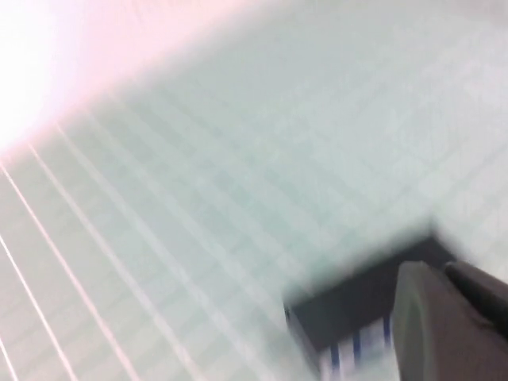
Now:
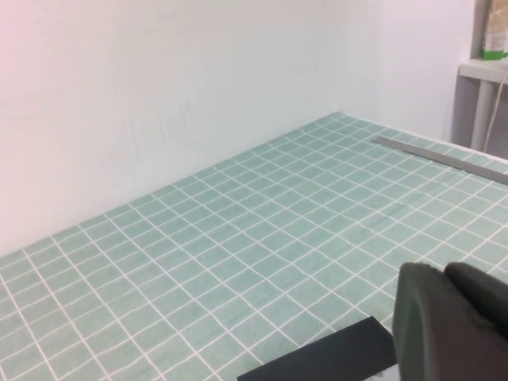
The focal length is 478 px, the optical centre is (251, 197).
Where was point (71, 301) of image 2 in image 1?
[94, 211]
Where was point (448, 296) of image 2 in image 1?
on the gripper
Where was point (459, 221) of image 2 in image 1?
out of view
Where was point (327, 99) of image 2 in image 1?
out of view
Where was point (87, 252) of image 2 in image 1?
[105, 157]
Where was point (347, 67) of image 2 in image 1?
out of view
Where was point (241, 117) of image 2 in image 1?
out of view
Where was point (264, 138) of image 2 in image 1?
[292, 14]
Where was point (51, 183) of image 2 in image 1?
[55, 80]
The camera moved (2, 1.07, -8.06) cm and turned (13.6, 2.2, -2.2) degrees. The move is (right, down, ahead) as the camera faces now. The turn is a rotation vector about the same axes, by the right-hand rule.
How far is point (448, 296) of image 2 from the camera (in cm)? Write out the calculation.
In image 1: it moves with the camera, so can't triangulate
Depth by eye ≈ 9.3 cm
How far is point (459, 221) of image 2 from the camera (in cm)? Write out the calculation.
In image 1: out of view, so can't triangulate
Depth by eye ≈ 73.4 cm
